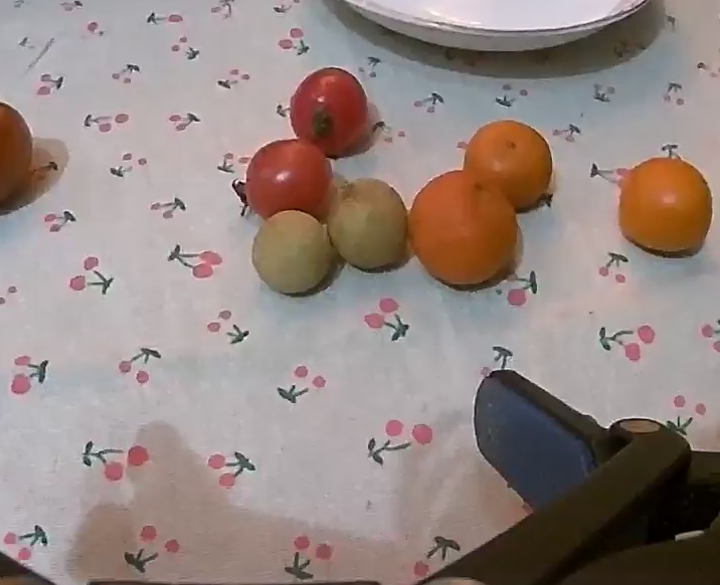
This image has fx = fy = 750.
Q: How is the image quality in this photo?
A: Fairly clear but slightly soft
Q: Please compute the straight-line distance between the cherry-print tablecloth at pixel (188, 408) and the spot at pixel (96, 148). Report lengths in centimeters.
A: Approximately 11.1 cm.
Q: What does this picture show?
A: Red, green and orange round fruits sit on a pale tablecloth printed with cherries, with part of a white dish at the top and a dark gripper at the lower right.
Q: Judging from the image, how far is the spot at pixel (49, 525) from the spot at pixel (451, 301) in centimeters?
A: Approximately 12.1 cm.
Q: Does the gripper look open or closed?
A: Can't tell; only one finger is clearly visible
